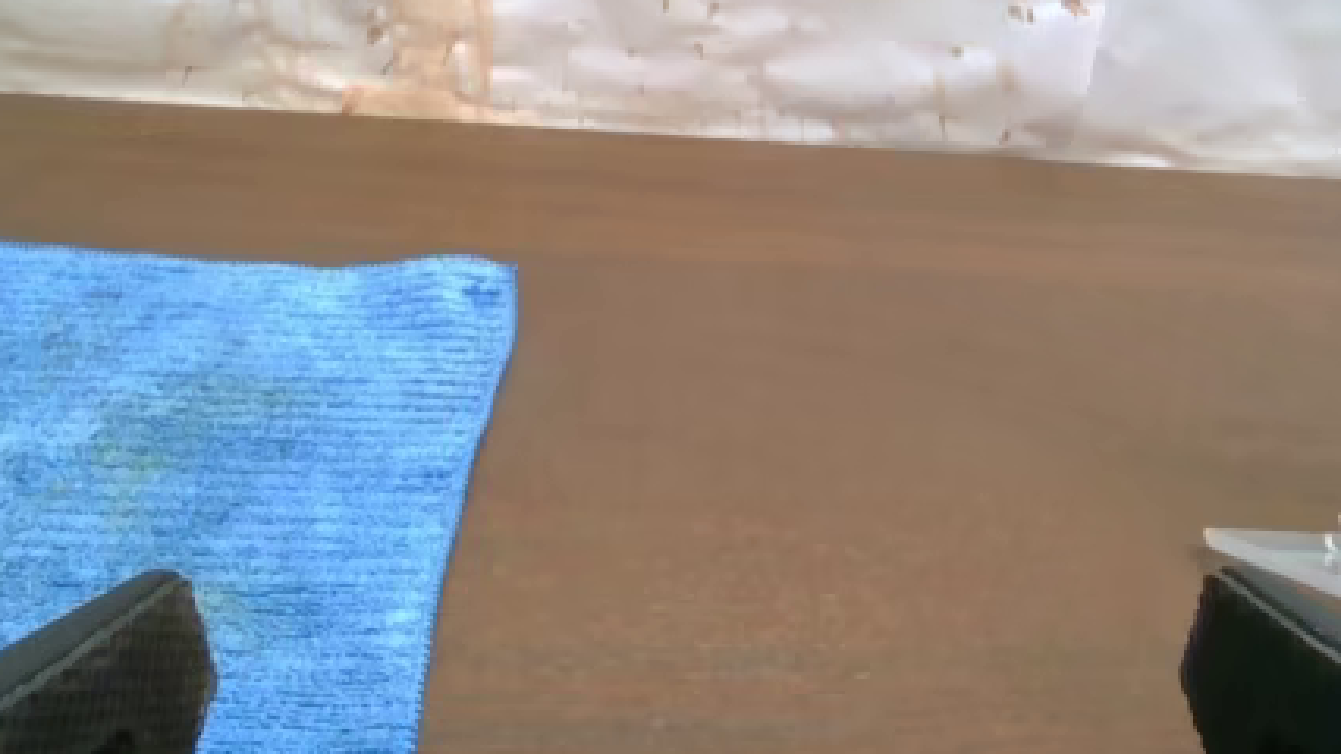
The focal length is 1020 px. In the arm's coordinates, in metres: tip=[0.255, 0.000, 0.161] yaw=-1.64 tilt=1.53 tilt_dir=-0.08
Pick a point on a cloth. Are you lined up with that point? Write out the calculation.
Cloth: at (7, 422)
Going straight down, the gripper lands: below the image
Offset right in the image ≈ -0.234 m
Offset up in the image ≈ 0.201 m
Image right, in the arm's axes = (cos(yaw), sin(yaw)) = (cos(-1.64), sin(-1.64)) = (-0.069, -0.998)
Image up, in the arm's axes = (-sin(yaw), cos(yaw)) = (0.998, -0.069)
Move = offset right × image right + offset up × image up = -0.234 × (-0.069, -0.998) + 0.201 × (0.998, -0.069) = (0.217, 0.220) m
New position = tip + move = (0.255, 0.000) + (0.217, 0.220) = (0.472, 0.220) m
Length of the move = √(0.217² + 0.220²) = 0.309 m
Lined up (within 0.02 m)? 0.309 ≥ 0.02, so no
